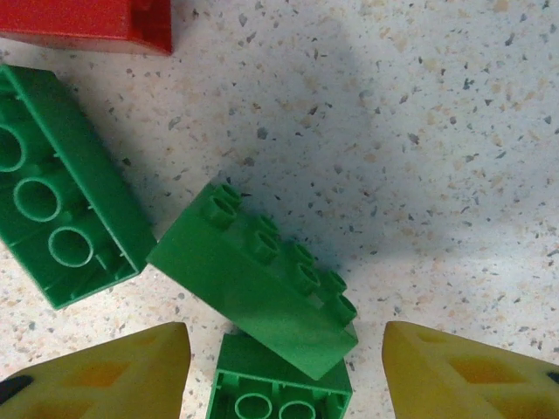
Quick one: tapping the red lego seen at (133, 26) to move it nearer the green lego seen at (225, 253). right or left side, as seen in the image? left
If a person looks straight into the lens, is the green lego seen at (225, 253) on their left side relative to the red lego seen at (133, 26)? yes
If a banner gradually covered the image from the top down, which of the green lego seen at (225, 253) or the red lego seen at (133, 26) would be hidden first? the red lego
